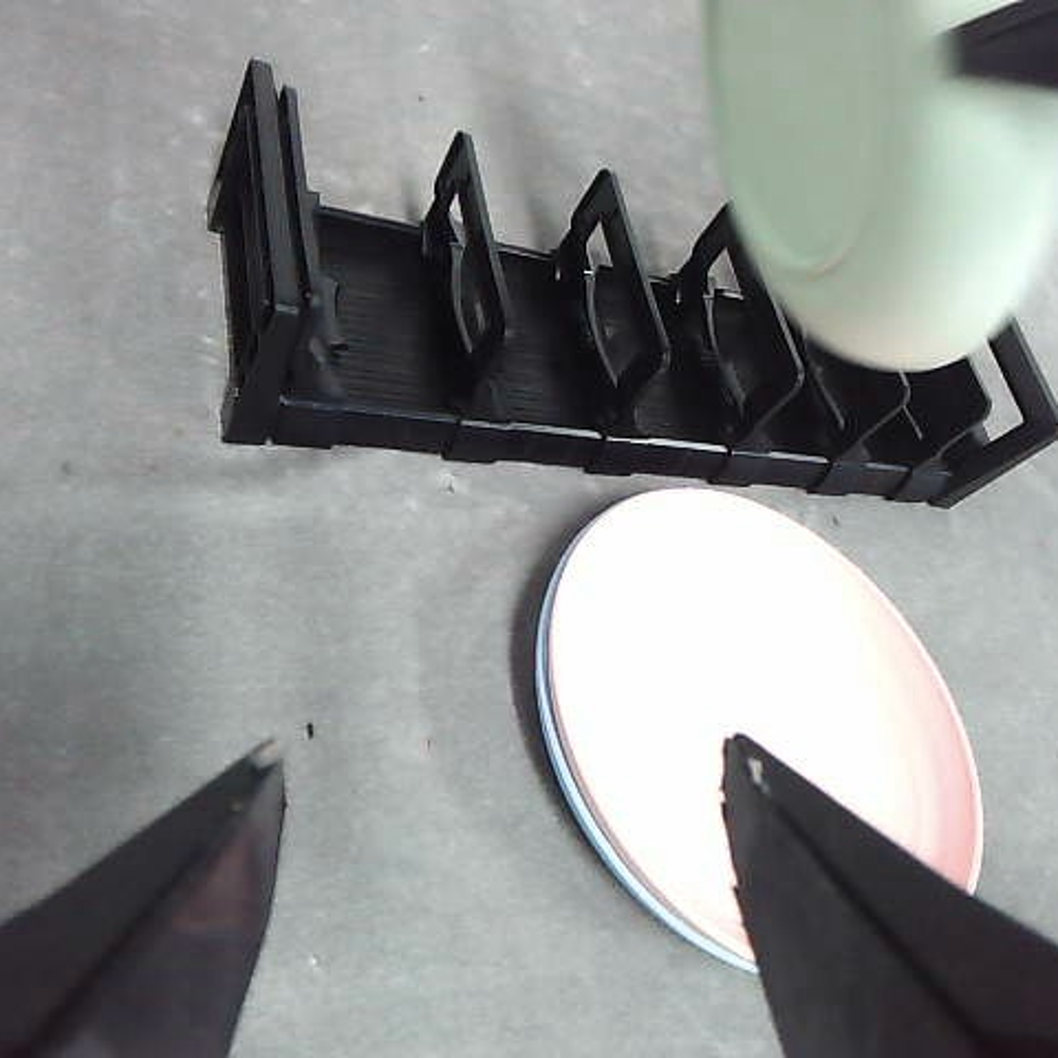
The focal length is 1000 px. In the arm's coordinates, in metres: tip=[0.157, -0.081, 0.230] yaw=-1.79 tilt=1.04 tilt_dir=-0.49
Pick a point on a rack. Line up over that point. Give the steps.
Rack: at (428, 336)
Spot straight below the gripper: (196, 1042)
Offset right in the picture ~ 0.048 m
Offset up in the picture ~ 0.278 m
Picture right, in the arm's axes = (cos(yaw), sin(yaw)) = (cos(-1.79), sin(-1.79)) = (-0.217, -0.976)
Picture up, in the arm's axes = (-sin(yaw), cos(yaw)) = (0.976, -0.217)
Move = offset right * picture right + offset up * picture up = 0.048 * (-0.217, -0.976) + 0.278 * (0.976, -0.217) = (0.261, -0.107) m
Target = tip + move = (0.157, -0.081) + (0.261, -0.107) = (0.418, -0.188) m
Length of the move = sqrt(0.261**2 + (-0.107)**2) = 0.282 m
Lined up already (within 0.02 m)? 0.282 >= 0.02, so no
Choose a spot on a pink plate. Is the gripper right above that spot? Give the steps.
Pink plate: at (702, 622)
Spot straight below the gripper: (196, 1042)
Offset right in the picture ~ 0.185 m
Offset up in the picture ~ 0.175 m
Picture right, in the arm's axes = (cos(yaw), sin(yaw)) = (cos(-1.79), sin(-1.79)) = (-0.217, -0.976)
Picture up, in the arm's axes = (-sin(yaw), cos(yaw)) = (0.976, -0.217)
Move = offset right * picture right + offset up * picture up = 0.185 * (-0.217, -0.976) + 0.175 * (0.976, -0.217) = (0.131, -0.219) m
Target = tip + move = (0.157, -0.081) + (0.131, -0.219) = (0.288, -0.300) m
Length of the move = sqrt(0.131**2 + (-0.219)**2) = 0.255 m
Lined up (within 0.02 m)? 0.255 >= 0.02, so no
